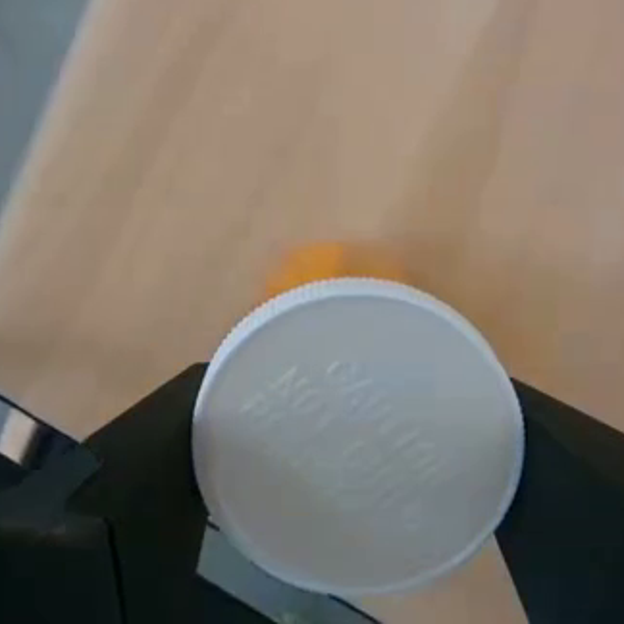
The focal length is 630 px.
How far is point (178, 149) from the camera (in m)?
0.154
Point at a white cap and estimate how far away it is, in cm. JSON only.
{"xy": [361, 432], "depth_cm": 8.3}
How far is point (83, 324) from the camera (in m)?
0.164
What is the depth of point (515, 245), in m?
0.140
